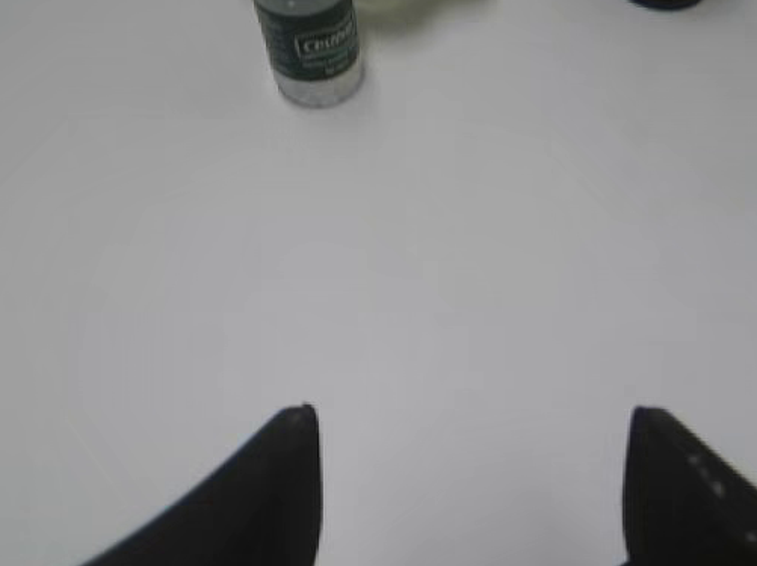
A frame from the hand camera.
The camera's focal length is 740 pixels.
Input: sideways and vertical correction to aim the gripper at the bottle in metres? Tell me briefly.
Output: 0.089 m left and 0.050 m up.
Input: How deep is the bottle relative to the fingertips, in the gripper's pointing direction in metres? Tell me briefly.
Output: 0.347 m ahead.
